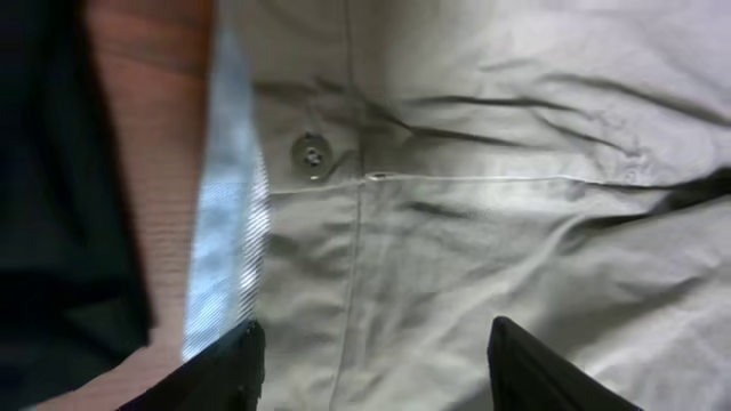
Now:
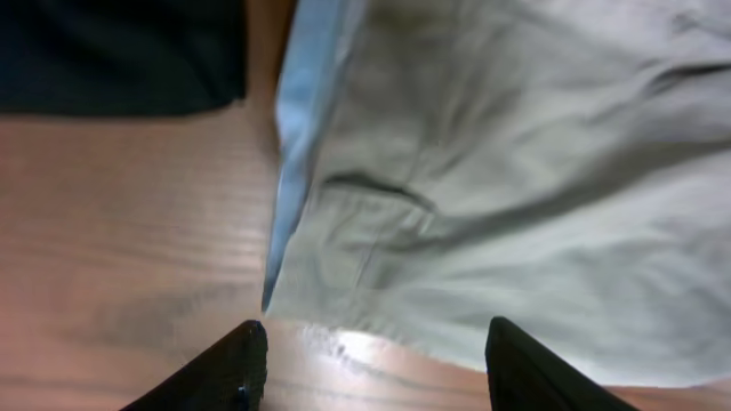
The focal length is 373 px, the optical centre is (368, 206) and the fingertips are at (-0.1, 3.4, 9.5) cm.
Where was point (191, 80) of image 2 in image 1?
[82, 357]
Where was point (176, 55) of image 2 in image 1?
[61, 340]
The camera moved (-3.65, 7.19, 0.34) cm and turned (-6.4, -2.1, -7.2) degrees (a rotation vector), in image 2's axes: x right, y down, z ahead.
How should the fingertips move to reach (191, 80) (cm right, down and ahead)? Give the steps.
Same point in image 1: (82, 357)
Lens distortion: small
With the camera's turn undone = (82, 357) rotated by (6.4, 2.1, 7.2) degrees = (99, 274)
Disparity in y = 274 - 80 = 194 px
Pixels from centre = 274 - 206 = 68 px
Depth = (focal length * move down - pixels from centre * move ahead) / disparity = (373 * 7.19 - 68 * 0.34) / 194 = (2681.87 - 23.12) / 194 = 2658.75 / 194 = 13.7 cm
Right of the camera = (x - centre x) * depth / focal length = (191 - 368) * 13.7 / 373 = -6.5 cm
Down from the camera = (y - centre y) * depth / focal length = (80 - 206) * 13.7 / 373 = -4.6 cm
Offset = (right, down, depth) - fingertips = (-6.5, -4.6, 13.7) - (-0.1, 3.4, 9.5) = (-6.4, -8.0, 4.2) cm
Would closing now pinch that exact spot? no
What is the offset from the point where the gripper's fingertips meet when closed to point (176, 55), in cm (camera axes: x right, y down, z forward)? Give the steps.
Same point in image 1: (61, 340)
Lens distortion: small
With the camera's turn undone = (61, 340) rotated by (6.4, 2.1, 7.2) degrees = (80, 256)
Disparity in y = 256 - 55 = 201 px
Pixels from centre = 256 - 206 = 50 px
Depth = (focal length * move down - pixels from centre * move ahead) / disparity = (373 * 7.19 - 50 * 0.34) / 201 = (2681.87 - 17) / 201 = 2664.87 / 201 = 13.3 cm
Right of the camera = (x - centre x) * depth / focal length = (176 - 368) * 13.3 / 373 = -6.8 cm
Down from the camera = (y - centre y) * depth / focal length = (55 - 206) * 13.3 / 373 = -5.4 cm
Offset = (right, down, depth) - fingertips = (-6.8, -5.4, 13.3) - (-0.1, 3.4, 9.5) = (-6.7, -8.8, 3.8) cm
Would closing now pinch that exact spot? no
